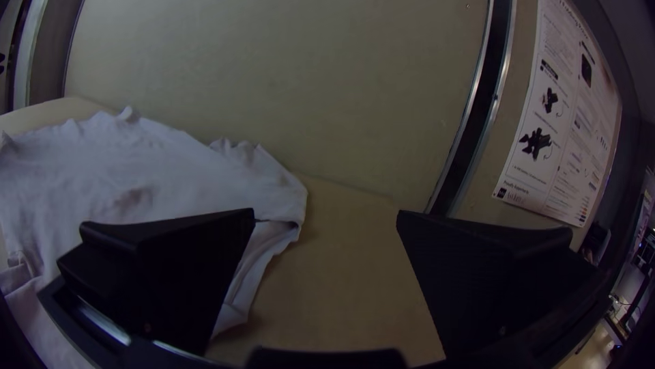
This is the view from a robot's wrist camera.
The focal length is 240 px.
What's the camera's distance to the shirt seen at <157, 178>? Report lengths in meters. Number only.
0.316
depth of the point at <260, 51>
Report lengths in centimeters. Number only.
50.0
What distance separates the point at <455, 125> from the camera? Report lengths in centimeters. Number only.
55.4
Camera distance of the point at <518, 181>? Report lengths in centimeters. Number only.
58.3
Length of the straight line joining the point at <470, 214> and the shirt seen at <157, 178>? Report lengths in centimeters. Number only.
79.8
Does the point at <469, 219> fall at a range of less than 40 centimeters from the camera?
no
